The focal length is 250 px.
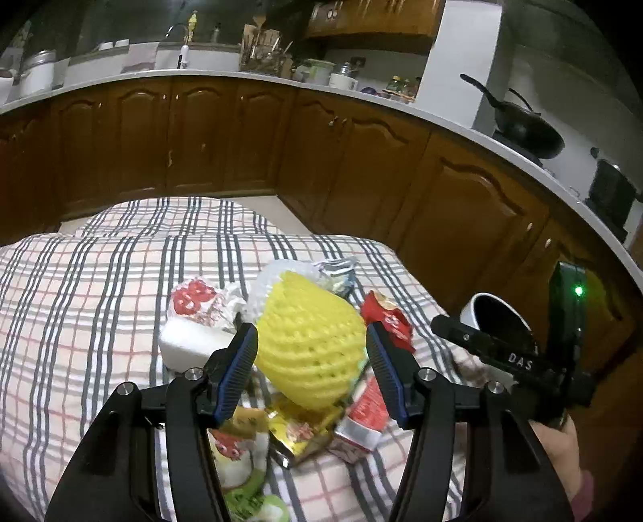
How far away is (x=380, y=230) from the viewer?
3.057 feet

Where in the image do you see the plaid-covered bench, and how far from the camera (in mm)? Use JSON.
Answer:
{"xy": [101, 289], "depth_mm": 223}

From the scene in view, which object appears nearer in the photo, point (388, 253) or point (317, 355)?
point (317, 355)

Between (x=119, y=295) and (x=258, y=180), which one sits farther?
(x=258, y=180)

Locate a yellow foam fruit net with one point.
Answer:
(310, 341)

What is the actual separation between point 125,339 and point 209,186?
1.312 m

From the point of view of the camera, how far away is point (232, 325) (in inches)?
8.19

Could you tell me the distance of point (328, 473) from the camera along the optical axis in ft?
0.492

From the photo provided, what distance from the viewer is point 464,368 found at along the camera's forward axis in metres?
0.255

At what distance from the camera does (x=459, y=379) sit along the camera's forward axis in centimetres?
24.8

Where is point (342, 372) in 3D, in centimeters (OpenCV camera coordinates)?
(1.9, 6.2, 13.3)

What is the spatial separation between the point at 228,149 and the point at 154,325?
127.0 cm

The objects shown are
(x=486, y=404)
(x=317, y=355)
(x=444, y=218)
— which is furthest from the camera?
(x=444, y=218)

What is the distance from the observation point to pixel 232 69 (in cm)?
123.3

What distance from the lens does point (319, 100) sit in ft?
3.452

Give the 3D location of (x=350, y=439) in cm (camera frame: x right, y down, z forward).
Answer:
(2.9, 12.3, 14.2)

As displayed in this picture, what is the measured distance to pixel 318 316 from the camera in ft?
0.471

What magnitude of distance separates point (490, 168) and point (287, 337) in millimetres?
717

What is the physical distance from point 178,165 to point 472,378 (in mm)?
1445
